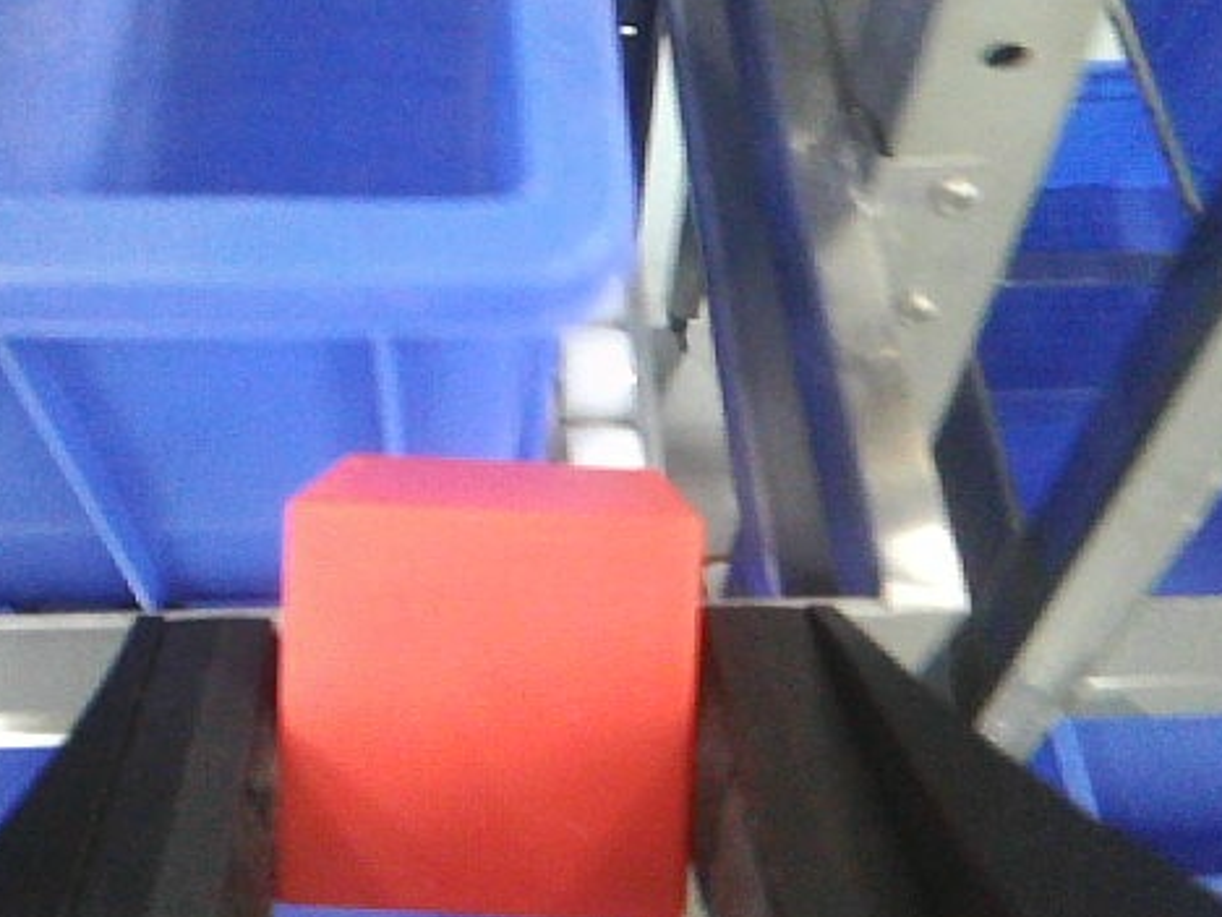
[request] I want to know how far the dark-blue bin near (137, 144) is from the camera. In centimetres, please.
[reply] 44 cm
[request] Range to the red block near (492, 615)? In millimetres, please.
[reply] 101 mm
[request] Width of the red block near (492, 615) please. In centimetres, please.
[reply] 3 cm
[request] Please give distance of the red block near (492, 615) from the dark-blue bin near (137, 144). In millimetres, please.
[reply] 372 mm
